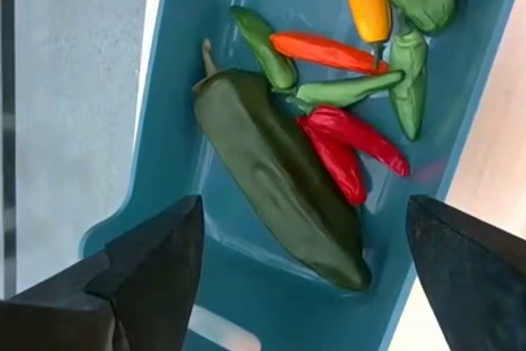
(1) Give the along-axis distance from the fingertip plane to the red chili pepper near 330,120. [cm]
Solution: 9.9 cm
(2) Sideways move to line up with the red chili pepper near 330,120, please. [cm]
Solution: Right 2.0 cm
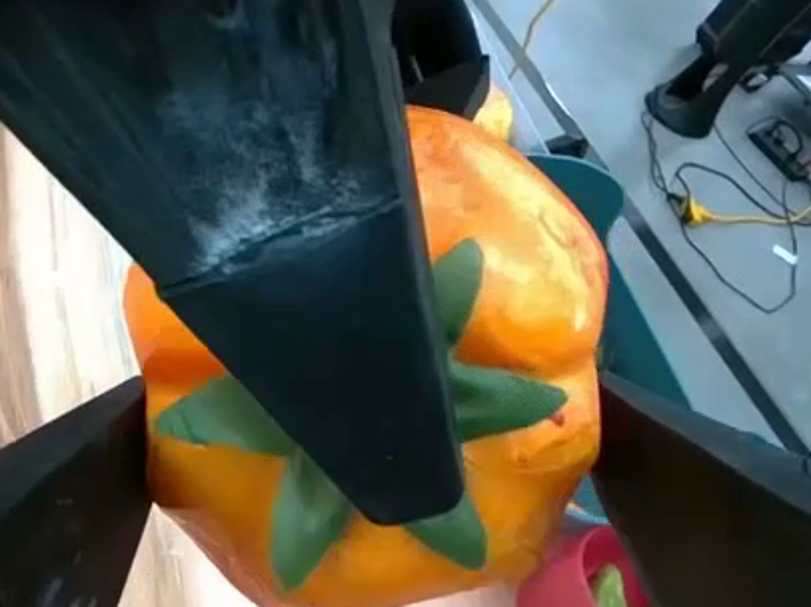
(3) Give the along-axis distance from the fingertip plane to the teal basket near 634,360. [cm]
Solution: 23.6 cm
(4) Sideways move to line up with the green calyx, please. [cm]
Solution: Right 1.5 cm
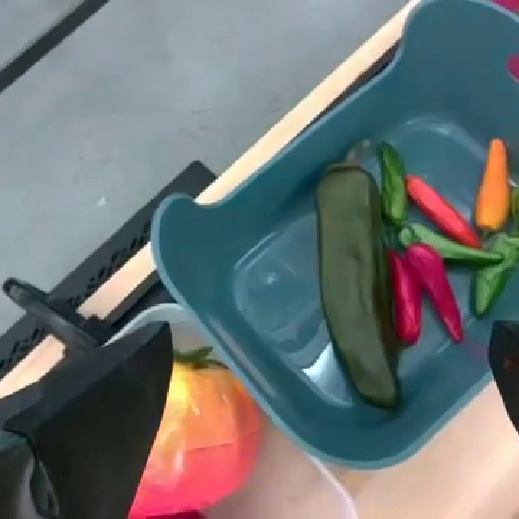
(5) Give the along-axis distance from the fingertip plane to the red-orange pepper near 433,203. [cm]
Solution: 16.0 cm
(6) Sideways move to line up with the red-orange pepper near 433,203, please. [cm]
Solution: Right 7.0 cm
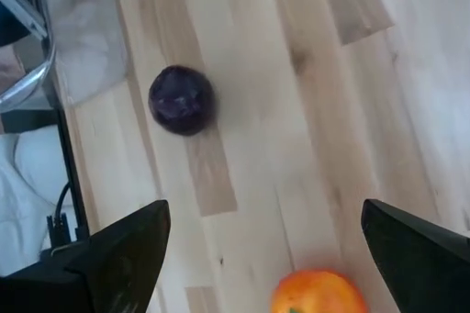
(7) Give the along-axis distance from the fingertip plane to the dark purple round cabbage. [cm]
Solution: 16.9 cm
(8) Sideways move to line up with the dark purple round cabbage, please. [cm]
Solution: Left 6.1 cm
